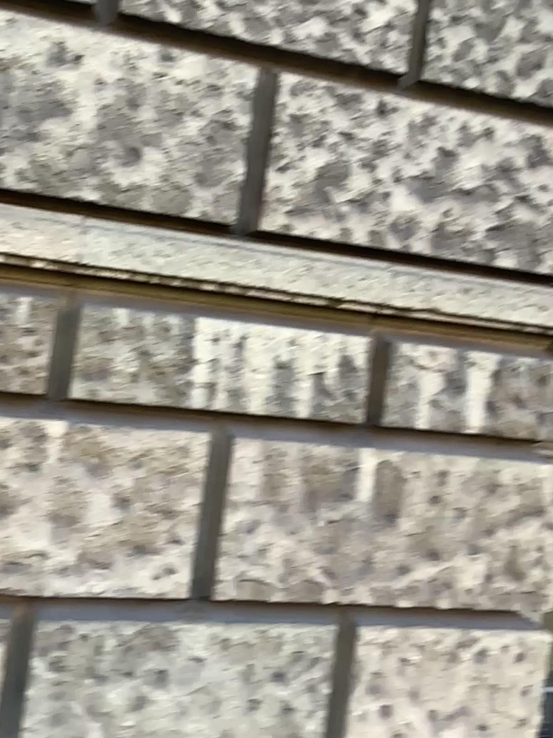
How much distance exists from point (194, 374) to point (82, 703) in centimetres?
90

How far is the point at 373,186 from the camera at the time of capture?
2818mm

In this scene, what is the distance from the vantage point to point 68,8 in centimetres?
254

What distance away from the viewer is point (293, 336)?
2.79 m

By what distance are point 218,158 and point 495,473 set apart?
1233mm

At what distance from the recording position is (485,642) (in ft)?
9.90

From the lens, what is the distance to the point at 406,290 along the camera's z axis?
2.86m

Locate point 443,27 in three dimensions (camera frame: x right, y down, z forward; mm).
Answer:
(488, -998, 2820)

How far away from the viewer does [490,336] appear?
118 inches

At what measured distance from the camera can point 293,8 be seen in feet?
8.85

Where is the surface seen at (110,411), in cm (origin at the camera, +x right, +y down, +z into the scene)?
(-44, 11, 267)

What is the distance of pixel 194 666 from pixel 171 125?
1.46 metres

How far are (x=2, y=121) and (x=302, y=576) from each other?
147 cm

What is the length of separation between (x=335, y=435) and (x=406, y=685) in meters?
0.76

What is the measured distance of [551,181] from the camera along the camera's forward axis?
2.95m

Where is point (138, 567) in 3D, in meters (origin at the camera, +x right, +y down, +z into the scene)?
(-0.36, 0.52, 2.72)

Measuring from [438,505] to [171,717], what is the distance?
0.94 meters

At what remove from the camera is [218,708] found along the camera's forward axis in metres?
2.83
